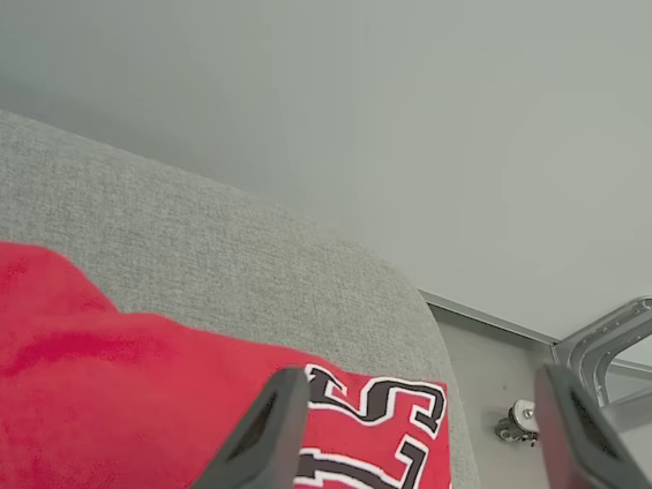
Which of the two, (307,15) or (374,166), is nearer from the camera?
(307,15)

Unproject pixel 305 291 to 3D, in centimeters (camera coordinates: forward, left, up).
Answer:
(26.9, 0.9, -2.2)

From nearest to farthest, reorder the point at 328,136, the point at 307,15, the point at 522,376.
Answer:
the point at 307,15
the point at 328,136
the point at 522,376

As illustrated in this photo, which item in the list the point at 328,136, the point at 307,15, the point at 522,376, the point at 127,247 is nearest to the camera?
the point at 127,247

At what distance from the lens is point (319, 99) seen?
482 millimetres

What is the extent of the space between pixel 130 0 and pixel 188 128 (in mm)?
117

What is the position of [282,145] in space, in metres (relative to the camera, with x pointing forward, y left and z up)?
(0.526, 0.037, 0.087)

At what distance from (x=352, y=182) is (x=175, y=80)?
18.1cm

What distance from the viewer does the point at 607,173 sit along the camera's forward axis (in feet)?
1.747

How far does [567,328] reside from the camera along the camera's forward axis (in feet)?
2.670

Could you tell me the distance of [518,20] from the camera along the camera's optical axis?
41.0 centimetres

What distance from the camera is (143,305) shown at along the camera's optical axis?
0.222 m

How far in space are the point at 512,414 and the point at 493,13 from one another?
1.834 ft

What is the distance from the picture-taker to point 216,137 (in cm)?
52.2

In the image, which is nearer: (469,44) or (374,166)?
(469,44)

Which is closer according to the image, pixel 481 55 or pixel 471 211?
pixel 481 55

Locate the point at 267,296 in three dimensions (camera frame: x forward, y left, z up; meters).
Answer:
(0.255, 0.025, -0.024)

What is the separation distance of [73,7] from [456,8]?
266mm

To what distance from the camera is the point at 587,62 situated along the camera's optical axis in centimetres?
43.3

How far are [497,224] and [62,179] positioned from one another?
1.537ft

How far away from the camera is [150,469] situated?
15.5cm

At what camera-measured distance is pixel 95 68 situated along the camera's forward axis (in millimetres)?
467

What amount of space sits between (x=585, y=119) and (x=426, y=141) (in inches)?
5.57
